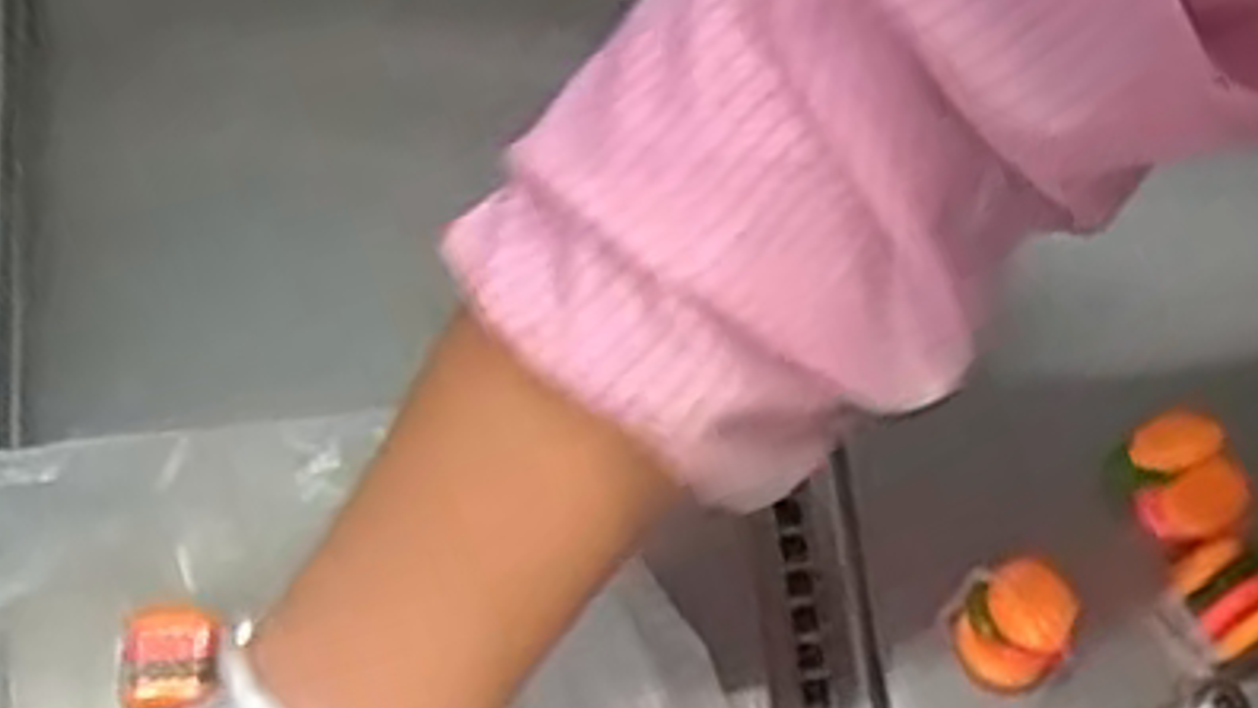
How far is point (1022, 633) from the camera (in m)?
0.548
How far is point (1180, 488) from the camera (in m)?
0.575
